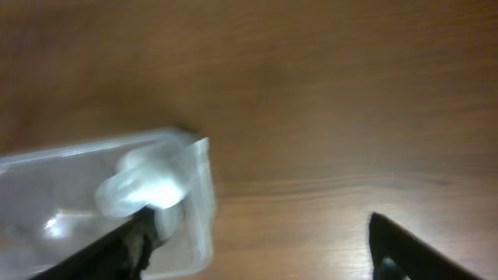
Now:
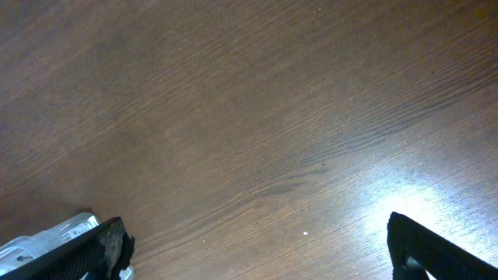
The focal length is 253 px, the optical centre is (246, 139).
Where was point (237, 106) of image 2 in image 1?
[397, 88]
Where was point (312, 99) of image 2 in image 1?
[472, 111]
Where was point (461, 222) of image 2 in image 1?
out of view
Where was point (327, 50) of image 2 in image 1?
out of view
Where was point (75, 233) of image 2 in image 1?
[191, 149]
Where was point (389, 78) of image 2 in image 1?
out of view
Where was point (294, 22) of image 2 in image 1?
[496, 27]
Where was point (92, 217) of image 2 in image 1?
[200, 140]
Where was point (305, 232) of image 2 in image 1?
hidden
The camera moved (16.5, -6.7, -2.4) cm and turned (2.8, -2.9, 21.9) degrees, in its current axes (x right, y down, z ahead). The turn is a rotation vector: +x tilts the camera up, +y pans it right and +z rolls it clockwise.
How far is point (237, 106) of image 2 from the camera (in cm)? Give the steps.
Match in image 1: (397, 88)
Lens distortion: small
Corrected for the turn = (397, 88) rotated by (-2.8, 2.9, -21.9) degrees = (384, 43)
Disparity in x = 384 - 237 = 147 px
Pixels from centre = 384 - 246 = 138 px
Depth = (focal length × move right - pixels from centre × move ahead) / disparity = (253 × 16.5 - 138 × (-2.4)) / 147 = (4174.5 - (-331.2)) / 147 = 4505.7 / 147 = 30.7 cm
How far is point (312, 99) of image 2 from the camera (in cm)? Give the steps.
Match in image 1: (472, 111)
Lens distortion: small
Corrected for the turn = (472, 111) rotated by (-2.8, 2.9, -21.9) degrees = (467, 35)
Disparity in x = 467 - 312 = 155 px
Pixels from centre = 467 - 246 = 221 px
Depth = (focal length × move right - pixels from centre × move ahead) / disparity = (253 × 16.5 - 221 × (-2.4)) / 155 = (4174.5 - (-530.4)) / 155 = 4704.9 / 155 = 30.4 cm
